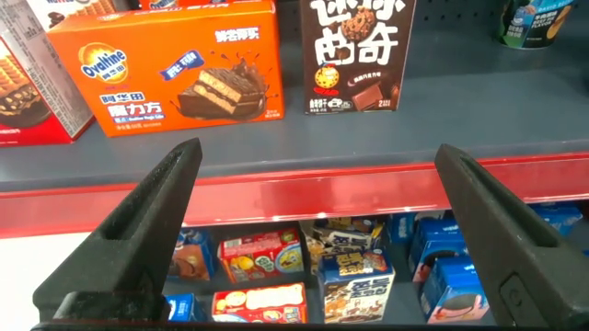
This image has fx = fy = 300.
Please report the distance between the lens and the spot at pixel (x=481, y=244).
around 9.4 centimeters
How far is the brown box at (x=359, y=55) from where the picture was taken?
around 24.5 centimeters
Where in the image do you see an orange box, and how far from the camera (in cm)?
(x=166, y=63), 23.6 centimeters
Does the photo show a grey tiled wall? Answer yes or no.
no
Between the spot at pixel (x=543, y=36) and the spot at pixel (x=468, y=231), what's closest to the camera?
the spot at pixel (x=468, y=231)
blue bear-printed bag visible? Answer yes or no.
no
